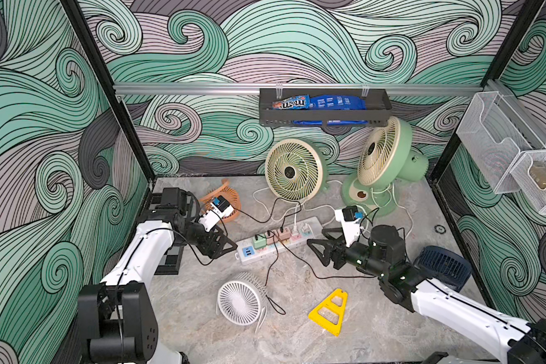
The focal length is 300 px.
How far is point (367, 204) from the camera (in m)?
1.112
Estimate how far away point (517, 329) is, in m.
0.446
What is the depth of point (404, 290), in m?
0.591
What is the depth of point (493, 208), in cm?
94.8
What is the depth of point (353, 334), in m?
0.839
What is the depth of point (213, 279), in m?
0.945
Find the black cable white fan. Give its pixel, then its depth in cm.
(242, 300), 79.7 cm
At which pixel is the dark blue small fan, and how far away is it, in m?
(451, 268), 0.830 m
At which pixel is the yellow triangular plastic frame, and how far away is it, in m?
(327, 314), 0.870 m
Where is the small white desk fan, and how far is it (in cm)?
(240, 299), 79.9 cm
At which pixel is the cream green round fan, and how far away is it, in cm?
(296, 170), 105.2 cm
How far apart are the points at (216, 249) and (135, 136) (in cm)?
62.0
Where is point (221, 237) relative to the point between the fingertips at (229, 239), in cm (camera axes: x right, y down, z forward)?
-0.5, -1.7, -8.9
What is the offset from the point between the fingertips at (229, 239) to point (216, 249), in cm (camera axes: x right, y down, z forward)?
-1.8, 1.1, -9.5
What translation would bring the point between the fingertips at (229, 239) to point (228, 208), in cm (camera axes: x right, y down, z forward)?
1.0, -9.2, -7.6
